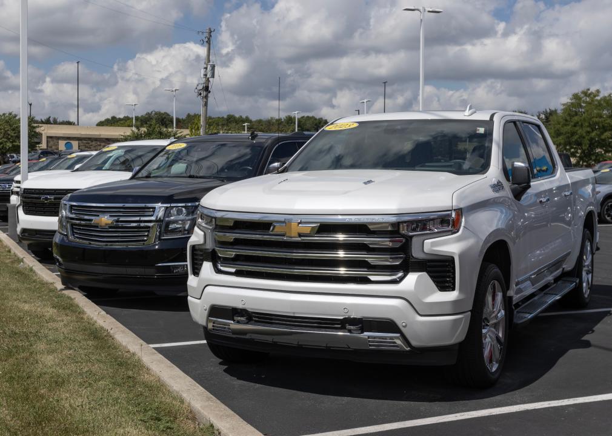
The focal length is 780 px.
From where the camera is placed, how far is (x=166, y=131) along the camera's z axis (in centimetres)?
4616

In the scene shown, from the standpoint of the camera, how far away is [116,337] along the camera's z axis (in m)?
6.61

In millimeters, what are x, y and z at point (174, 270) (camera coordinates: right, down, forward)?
(-1348, 542, 8016)

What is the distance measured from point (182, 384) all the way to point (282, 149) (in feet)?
16.4

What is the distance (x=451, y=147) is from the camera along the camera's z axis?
20.5 ft

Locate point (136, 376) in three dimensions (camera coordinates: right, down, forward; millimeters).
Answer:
(-1194, 1117, 5527)

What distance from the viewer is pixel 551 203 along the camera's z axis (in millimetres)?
7000

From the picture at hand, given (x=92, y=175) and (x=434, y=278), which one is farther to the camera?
(x=92, y=175)

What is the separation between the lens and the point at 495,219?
215 inches

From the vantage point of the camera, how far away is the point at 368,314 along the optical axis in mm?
4738

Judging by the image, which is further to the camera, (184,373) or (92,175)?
(92,175)

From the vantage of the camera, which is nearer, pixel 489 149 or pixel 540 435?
pixel 540 435

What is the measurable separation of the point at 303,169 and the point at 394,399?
2.28 m

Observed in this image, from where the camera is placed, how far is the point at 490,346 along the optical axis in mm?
5414

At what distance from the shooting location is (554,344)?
6809mm

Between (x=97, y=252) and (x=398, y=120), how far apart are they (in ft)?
11.5

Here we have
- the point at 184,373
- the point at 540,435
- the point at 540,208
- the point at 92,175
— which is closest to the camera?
the point at 540,435

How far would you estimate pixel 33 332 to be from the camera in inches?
268

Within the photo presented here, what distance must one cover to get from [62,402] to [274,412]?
1.33 metres

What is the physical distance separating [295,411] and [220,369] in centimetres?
120

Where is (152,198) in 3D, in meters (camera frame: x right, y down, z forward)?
(-1.61, -0.21, 8.20)

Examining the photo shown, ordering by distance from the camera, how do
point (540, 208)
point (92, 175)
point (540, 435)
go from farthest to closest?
point (92, 175) → point (540, 208) → point (540, 435)

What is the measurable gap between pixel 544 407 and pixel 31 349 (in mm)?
3890
